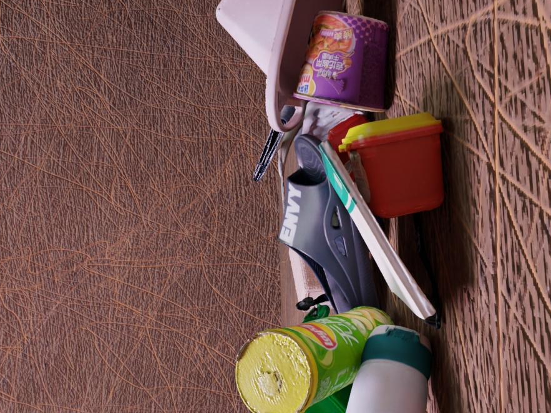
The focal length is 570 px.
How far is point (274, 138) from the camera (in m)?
0.809
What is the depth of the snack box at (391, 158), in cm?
48.9
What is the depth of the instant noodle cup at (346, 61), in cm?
64.8
